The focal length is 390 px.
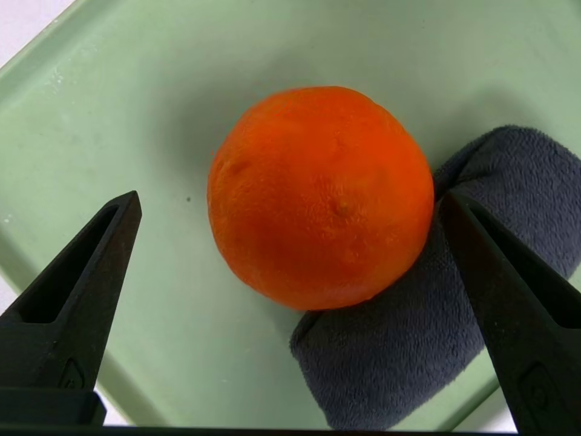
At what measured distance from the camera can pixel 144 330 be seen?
0.599 feet

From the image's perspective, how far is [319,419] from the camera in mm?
193

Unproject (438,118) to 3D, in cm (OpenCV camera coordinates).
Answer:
(6.2, -4.2, 17.3)

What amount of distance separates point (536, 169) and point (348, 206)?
0.242 ft

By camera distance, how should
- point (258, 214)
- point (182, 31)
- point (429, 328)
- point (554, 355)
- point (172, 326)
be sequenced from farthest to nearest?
1. point (172, 326)
2. point (182, 31)
3. point (429, 328)
4. point (258, 214)
5. point (554, 355)

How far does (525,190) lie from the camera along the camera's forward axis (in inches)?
5.29

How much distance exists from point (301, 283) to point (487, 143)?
0.089m

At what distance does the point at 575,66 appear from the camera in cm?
17.1

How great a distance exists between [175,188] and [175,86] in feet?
0.144

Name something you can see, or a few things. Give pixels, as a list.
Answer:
- dark grey rolled cloth (469, 315)

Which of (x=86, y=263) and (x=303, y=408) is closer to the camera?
(x=86, y=263)

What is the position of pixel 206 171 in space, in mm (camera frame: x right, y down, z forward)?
(-38, -21, 172)

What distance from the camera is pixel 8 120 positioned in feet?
0.540

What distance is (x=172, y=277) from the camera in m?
0.179

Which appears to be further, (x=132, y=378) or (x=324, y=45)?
(x=132, y=378)

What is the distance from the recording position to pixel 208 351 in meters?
0.186

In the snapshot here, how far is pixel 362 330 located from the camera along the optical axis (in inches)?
5.60

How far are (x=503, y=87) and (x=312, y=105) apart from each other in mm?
108
